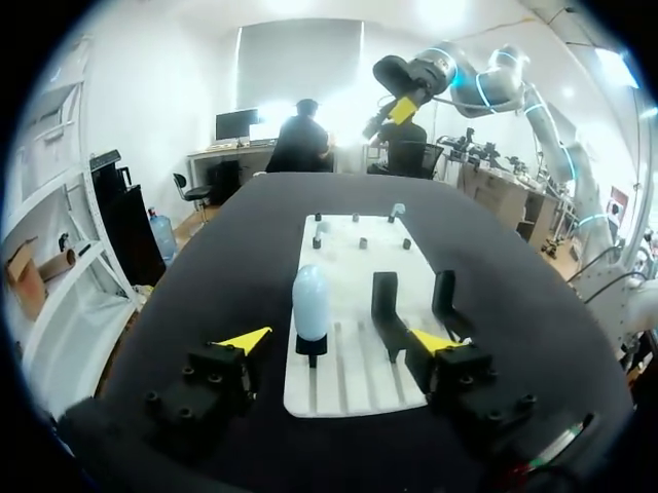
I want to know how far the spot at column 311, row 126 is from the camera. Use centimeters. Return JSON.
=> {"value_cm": 159.6}
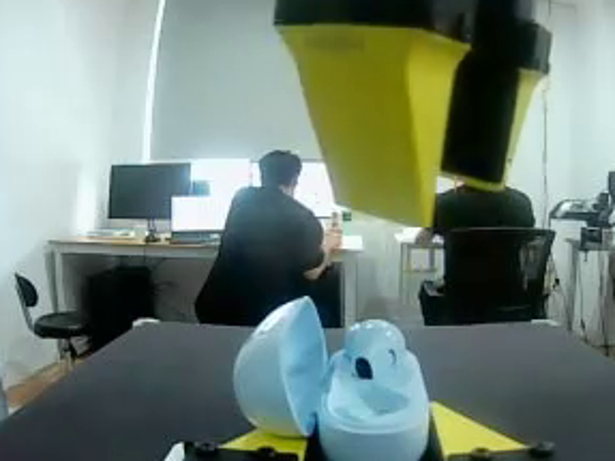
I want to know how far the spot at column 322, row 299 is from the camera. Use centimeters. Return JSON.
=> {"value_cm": 198.9}
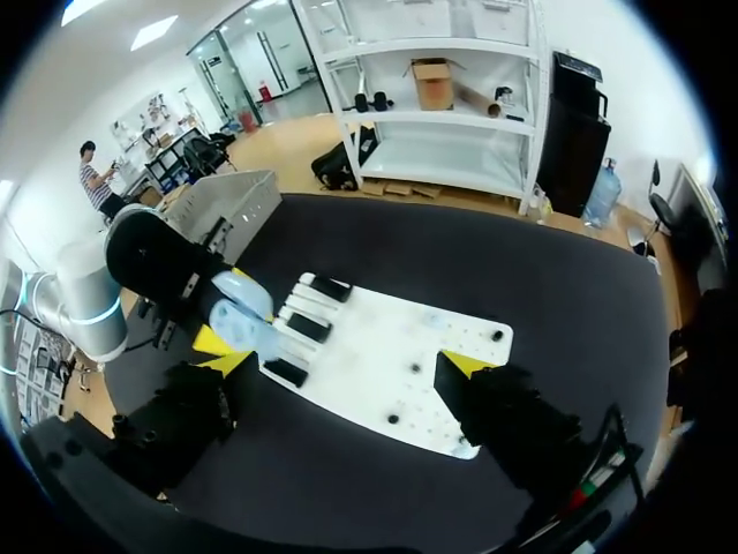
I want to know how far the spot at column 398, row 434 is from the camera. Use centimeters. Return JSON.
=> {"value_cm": 20.8}
